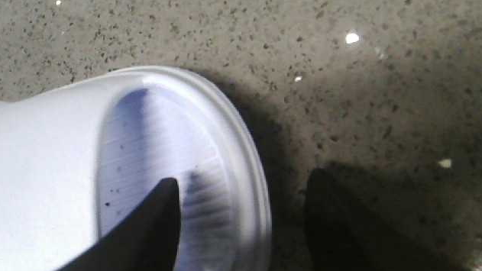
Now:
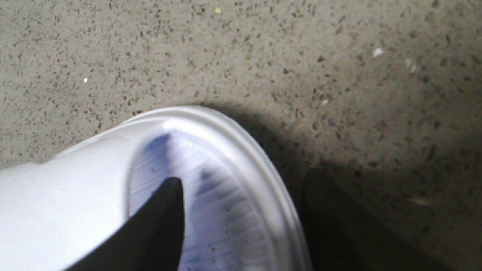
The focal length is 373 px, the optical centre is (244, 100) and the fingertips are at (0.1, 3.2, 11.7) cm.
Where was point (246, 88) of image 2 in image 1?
[226, 58]
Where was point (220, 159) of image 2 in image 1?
[197, 119]
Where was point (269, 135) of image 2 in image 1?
[242, 104]
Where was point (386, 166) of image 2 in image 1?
[345, 141]
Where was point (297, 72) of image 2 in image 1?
[276, 48]
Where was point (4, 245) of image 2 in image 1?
out of view
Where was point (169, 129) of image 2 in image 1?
[149, 83]
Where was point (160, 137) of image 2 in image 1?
[138, 91]
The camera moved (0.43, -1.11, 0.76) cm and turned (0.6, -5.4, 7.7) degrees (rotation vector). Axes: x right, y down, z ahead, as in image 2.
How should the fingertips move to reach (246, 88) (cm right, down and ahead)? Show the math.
Match in image 1: (226, 58)
Lens distortion: small
Without the rotation = (226, 58) rotated by (-0.6, 5.4, -7.7) degrees = (256, 62)
Disparity in y = 62 - 88 = -26 px
Pixels from centre = 62 - 100 = -38 px
Depth = (focal length · move down - pixels from centre · move ahead) / disparity = (373 · (-1.11) - (-38) · 0.76) / (-26) = (-414.03 - (-28.88)) / (-26) = -385.15 / (-26) = 14.8 cm
Right of the camera = (x - centre x) · depth / focal length = (246 - 244) · 14.8 / 373 = 0.1 cm
Down from the camera = (y - centre y) · depth / focal length = (88 - 100) · 14.8 / 373 = -0.5 cm
Offset = (right, down, depth) - fingertips = (0.1, -0.5, 14.8) - (0.1, 3.2, 11.7) = (0.0, -3.7, 3.1) cm
If I closed now, would that point be between the fingertips? no
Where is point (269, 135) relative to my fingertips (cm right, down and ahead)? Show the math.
Match in image 1: (242, 104)
Lens distortion: small
Without the rotation = (242, 104) rotated by (-0.6, 5.4, -7.7) degrees = (278, 106)
Disparity in y = 106 - 135 = -29 px
Pixels from centre = 106 - 100 = 6 px
Depth = (focal length · move down - pixels from centre · move ahead) / disparity = (373 · (-1.11) - 6 · 0.76) / (-29) = (-414.03 - 4.56) / (-29) = -418.59 / (-29) = 14.4 cm
Right of the camera = (x - centre x) · depth / focal length = (269 - 244) · 14.4 / 373 = 1.0 cm
Down from the camera = (y - centre y) · depth / focal length = (135 - 100) · 14.4 / 373 = 1.4 cm
Offset = (right, down, depth) - fingertips = (1.0, 1.4, 14.4) - (0.1, 3.2, 11.7) = (0.9, -1.8, 2.7) cm
If I closed now, would that point be between the fingertips? no
